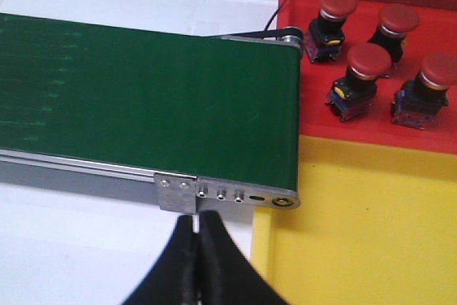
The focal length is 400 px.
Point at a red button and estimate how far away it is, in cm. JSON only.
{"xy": [338, 2], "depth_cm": 39.9}
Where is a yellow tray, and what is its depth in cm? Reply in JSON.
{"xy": [362, 258], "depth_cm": 33.9}
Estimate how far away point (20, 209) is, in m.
0.367
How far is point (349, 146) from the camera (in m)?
0.370
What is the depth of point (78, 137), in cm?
32.4
